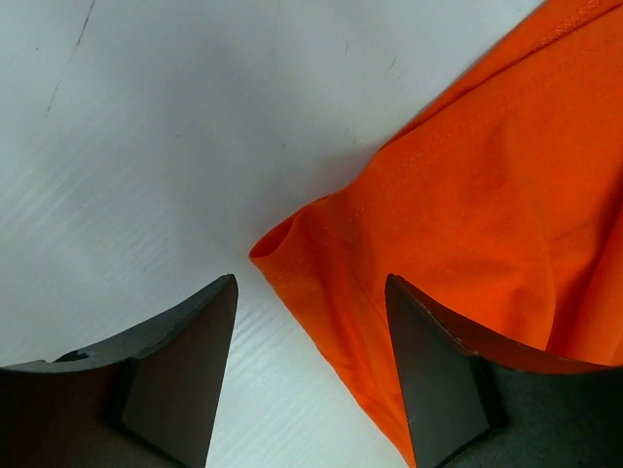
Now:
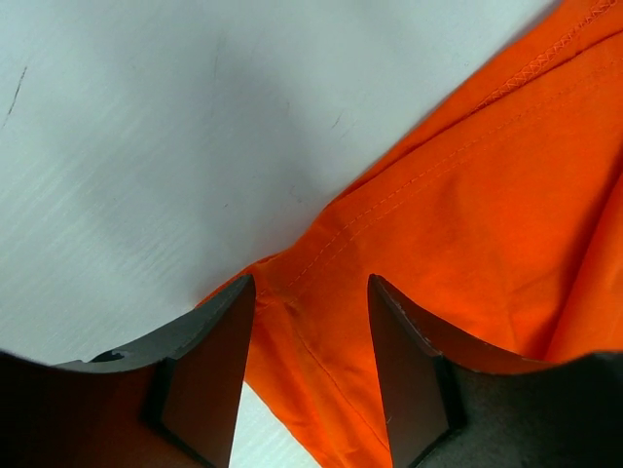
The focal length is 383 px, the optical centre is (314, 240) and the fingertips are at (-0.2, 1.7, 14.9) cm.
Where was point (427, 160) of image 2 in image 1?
[478, 104]
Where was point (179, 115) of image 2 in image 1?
[241, 52]
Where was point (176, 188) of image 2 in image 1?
[236, 126]
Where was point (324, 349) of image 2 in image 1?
[377, 289]
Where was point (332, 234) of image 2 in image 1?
[386, 175]
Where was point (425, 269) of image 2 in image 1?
[472, 215]
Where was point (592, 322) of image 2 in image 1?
out of view
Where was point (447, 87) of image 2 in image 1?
[500, 30]
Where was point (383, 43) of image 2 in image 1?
out of view
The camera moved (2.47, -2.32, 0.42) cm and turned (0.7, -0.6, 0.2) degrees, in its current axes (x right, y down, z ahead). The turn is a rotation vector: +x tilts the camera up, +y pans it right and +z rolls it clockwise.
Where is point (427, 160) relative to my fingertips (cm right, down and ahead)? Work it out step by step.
Match in image 1: (478, 104)
Lens distortion: small
Without the rotation = (478, 104) rotated by (-0.7, 0.6, -0.2) degrees = (482, 108)
Disparity in x = 482 - 427 = 55 px
Pixels from centre = 482 - 314 = 168 px
Depth = (focal length * move right - pixels from centre * move ahead) / disparity = (383 * 2.47 - 168 * 0.42) / 55 = (946.01 - 70.56) / 55 = 875.45 / 55 = 15.9 cm
Right of the camera = (x - centre x) * depth / focal length = (427 - 314) * 15.9 / 383 = 4.7 cm
Down from the camera = (y - centre y) * depth / focal length = (160 - 240) * 15.9 / 383 = -3.3 cm
Offset = (right, down, depth) - fingertips = (4.7, -3.3, 15.9) - (-0.2, 1.7, 14.9) = (4.9, -5.0, 1.0) cm
Between the fingers? no
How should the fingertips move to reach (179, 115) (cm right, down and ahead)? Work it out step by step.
Match in image 1: (241, 52)
Lens distortion: small
Without the rotation = (241, 52) rotated by (-0.7, 0.6, -0.2) degrees = (245, 58)
Disparity in x = 245 - 179 = 66 px
Pixels from centre = 245 - 314 = -69 px
Depth = (focal length * move right - pixels from centre * move ahead) / disparity = (383 * 2.47 - (-69) * 0.42) / 66 = (946.01 - (-28.98)) / 66 = 974.99 / 66 = 14.8 cm
Right of the camera = (x - centre x) * depth / focal length = (179 - 314) * 14.8 / 383 = -5.2 cm
Down from the camera = (y - centre y) * depth / focal length = (115 - 240) * 14.8 / 383 = -4.8 cm
Offset = (right, down, depth) - fingertips = (-5.2, -4.8, 14.8) - (-0.2, 1.7, 14.9) = (-5.0, -6.5, -0.1) cm
Between the fingers? no
